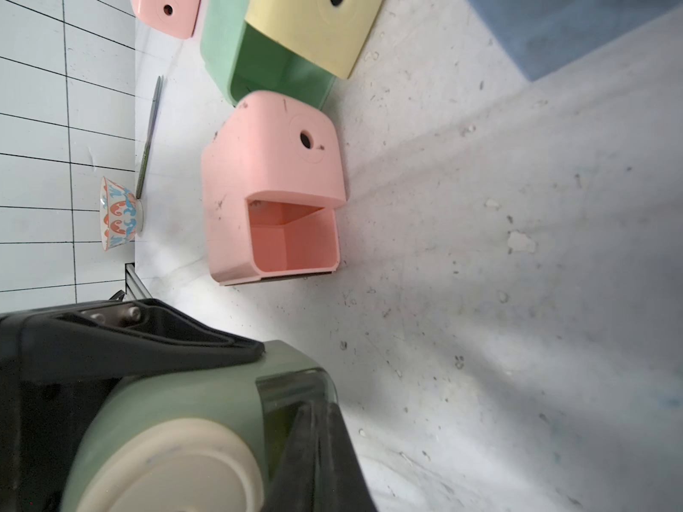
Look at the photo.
From the lens, point <410, 39> is about 123 millimetres away.
As for point <555, 76> and point <430, 259>, the farther away is point <430, 259>.
The picture puts the green pencil sharpener at <186, 389> at a depth of 94 millimetres.
Point <218, 50> appears at a camera distance of 133 millimetres.
Point <364, 177> has a depth from the camera of 143 millimetres.
Point <322, 60> has a depth from the camera of 129 millimetres.
The distance of the green pencil sharpener at <186, 389> from point <410, 39> is about 155 millimetres.
Along the camera's viewing axis, point <137, 268> is 537 millimetres out.
